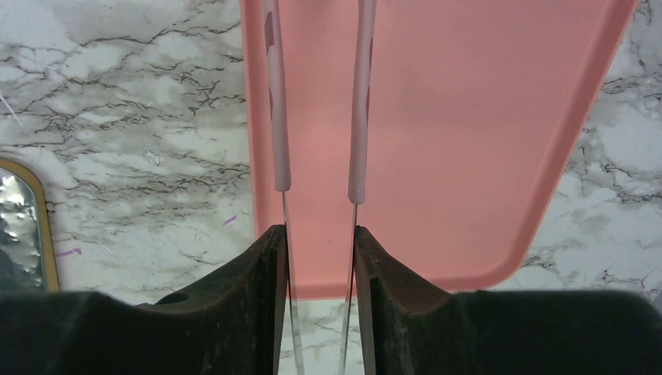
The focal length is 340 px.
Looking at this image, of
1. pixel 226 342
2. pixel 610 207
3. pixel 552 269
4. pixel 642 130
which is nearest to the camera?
pixel 226 342

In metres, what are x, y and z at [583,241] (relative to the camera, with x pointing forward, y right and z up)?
(0.304, 0.227, -0.047)

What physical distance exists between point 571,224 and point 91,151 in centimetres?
37.2

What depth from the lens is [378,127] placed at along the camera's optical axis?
0.221 metres

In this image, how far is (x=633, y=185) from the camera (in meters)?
0.278

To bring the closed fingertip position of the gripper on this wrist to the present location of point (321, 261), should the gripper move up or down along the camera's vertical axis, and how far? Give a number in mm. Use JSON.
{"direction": "down", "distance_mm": 39}

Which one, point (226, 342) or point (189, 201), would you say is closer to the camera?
point (226, 342)

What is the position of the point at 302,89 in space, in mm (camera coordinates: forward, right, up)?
(202, -18, 60)

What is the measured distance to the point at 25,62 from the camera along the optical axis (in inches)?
7.11

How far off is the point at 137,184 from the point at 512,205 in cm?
27.6

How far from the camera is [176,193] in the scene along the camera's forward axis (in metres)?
0.231

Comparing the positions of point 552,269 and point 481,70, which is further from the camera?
point 552,269

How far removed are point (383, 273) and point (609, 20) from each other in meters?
0.227

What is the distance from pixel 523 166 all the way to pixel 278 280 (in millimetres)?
215

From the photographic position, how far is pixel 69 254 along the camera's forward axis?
24.4 cm

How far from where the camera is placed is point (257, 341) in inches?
3.34

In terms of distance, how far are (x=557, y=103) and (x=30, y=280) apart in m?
0.396

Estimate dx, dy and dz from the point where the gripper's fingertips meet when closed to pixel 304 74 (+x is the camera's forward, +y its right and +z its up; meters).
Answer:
(0.049, -0.012, 0.086)

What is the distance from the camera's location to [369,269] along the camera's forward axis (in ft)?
0.306

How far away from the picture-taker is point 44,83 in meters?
0.187

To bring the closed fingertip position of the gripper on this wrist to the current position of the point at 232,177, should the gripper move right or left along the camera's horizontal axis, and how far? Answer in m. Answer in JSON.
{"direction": "left", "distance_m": 0.063}

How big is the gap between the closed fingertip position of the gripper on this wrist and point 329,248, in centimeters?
12.2

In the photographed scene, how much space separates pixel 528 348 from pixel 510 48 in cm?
22.2

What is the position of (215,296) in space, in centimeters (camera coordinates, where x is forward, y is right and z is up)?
(7.2, -2.5, -2.3)

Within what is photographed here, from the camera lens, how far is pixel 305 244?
26.2 cm

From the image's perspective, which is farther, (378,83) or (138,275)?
(138,275)

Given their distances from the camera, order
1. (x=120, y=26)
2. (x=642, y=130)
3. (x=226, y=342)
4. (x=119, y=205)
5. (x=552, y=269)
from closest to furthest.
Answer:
(x=226, y=342) < (x=120, y=26) < (x=119, y=205) < (x=642, y=130) < (x=552, y=269)
